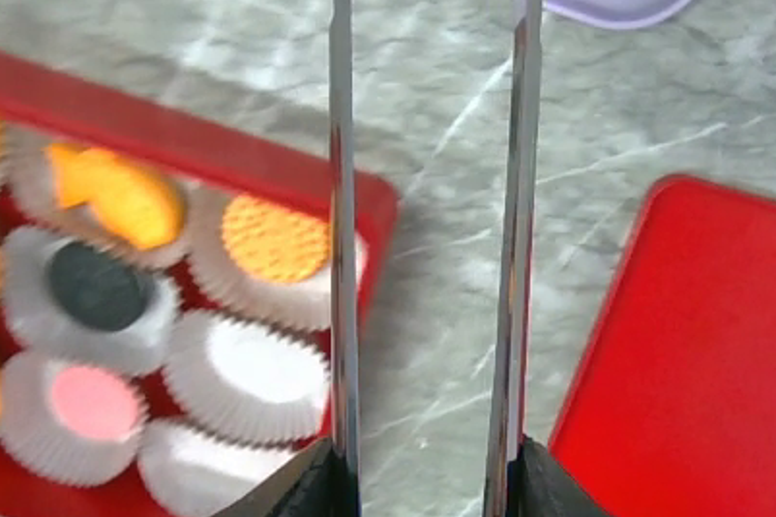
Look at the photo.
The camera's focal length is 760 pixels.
Question: Should a planner that only sees the left half of the picture be able to grasp the black cookie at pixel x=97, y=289?
Answer: yes

Question: Would the NumPy slice img[:, img.shape[1] // 2:] include the black cookie?
Answer: no

